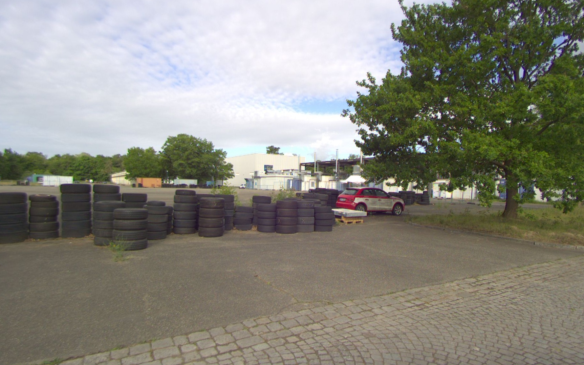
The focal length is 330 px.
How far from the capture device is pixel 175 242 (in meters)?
7.94

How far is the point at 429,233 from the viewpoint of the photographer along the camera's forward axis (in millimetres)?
11302

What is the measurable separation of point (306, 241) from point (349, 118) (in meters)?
5.62

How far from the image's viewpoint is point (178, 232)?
9255 millimetres

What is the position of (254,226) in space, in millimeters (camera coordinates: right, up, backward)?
(-1258, -1410, -11033)

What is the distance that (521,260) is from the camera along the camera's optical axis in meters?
7.41

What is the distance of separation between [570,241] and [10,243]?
48.0 ft

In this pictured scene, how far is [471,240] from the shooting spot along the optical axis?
9978mm

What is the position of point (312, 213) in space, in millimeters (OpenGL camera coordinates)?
(698, -1006, -11144)

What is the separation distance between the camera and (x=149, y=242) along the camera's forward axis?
25.7 ft

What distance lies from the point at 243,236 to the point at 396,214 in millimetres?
11063

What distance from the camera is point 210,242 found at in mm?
8105

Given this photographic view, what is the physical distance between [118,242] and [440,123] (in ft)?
37.8

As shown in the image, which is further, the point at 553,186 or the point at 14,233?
the point at 553,186

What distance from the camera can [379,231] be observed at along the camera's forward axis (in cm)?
1127

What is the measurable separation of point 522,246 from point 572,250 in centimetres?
120

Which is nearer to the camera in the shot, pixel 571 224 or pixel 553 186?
pixel 553 186

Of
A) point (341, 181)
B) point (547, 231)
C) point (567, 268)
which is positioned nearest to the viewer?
point (567, 268)

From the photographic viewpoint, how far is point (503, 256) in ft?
25.5

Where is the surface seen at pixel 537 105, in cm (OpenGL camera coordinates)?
(638, 194, -876)

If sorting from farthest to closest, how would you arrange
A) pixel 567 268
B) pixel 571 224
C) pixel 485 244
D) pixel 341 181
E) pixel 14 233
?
pixel 341 181 → pixel 571 224 → pixel 485 244 → pixel 14 233 → pixel 567 268

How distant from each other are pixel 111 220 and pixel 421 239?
26.5 feet

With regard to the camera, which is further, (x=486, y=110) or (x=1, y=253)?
(x=486, y=110)
